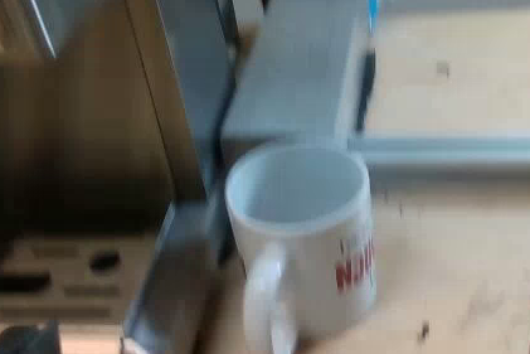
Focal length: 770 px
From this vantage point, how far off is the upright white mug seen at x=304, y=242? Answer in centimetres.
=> 40 centimetres
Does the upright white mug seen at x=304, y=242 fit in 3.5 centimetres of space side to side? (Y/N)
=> N
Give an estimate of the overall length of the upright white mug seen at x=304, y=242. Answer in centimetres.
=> 12 centimetres
